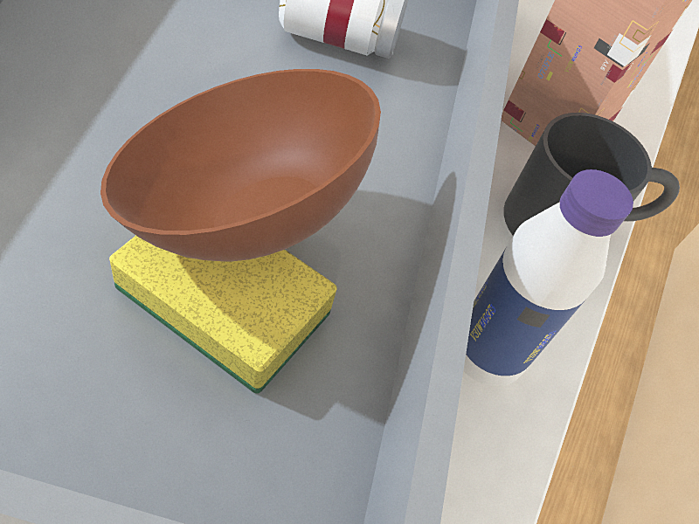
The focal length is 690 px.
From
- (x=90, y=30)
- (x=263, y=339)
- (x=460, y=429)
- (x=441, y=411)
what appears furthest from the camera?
(x=90, y=30)

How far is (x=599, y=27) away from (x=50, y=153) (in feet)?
1.269

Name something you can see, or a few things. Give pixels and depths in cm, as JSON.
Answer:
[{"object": "sponge", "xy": [229, 305], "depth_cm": 39.1}, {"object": "bottle", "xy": [543, 277], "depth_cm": 34.0}, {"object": "bowl", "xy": [245, 164], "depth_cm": 44.4}]

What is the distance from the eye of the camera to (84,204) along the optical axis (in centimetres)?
45.2

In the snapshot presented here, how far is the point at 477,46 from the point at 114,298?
318mm

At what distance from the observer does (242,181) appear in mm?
439

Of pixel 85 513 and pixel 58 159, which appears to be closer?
pixel 85 513

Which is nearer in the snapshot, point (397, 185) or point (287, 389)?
point (287, 389)

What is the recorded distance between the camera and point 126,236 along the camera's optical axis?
0.444 metres

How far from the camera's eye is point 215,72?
1.792 ft

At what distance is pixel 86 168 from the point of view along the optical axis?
0.470 m

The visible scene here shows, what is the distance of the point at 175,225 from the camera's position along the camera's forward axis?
403 millimetres

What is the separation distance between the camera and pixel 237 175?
17.37 inches

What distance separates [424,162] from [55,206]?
26.5cm

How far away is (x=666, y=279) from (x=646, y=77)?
0.818 meters

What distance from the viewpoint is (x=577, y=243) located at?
326 mm

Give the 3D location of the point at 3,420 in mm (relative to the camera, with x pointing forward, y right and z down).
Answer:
(365, -184, 84)

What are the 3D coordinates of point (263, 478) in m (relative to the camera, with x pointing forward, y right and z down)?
(0.371, -0.046, 0.117)
